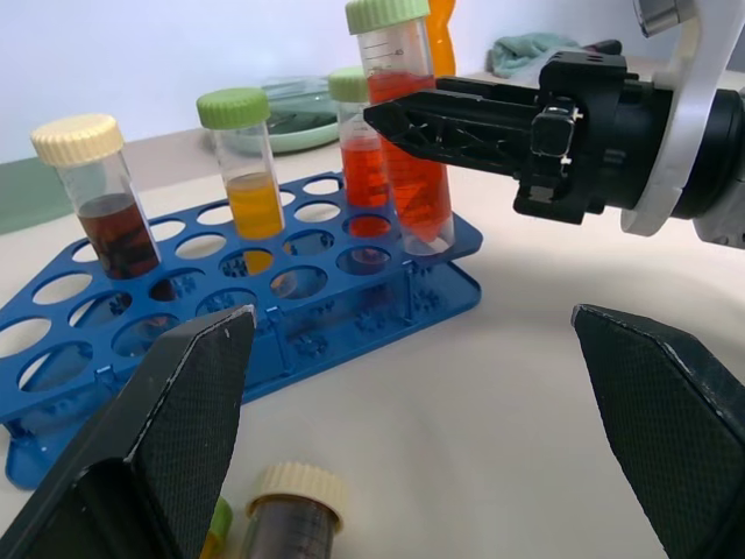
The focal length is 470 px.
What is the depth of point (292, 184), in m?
0.318
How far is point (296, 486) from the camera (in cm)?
15.1
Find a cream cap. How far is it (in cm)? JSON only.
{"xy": [84, 139], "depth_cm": 19.4}
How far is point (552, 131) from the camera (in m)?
0.151
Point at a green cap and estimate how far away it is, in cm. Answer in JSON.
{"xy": [226, 110], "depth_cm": 21.4}
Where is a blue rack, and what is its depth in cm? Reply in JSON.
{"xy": [338, 296], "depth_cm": 21.5}
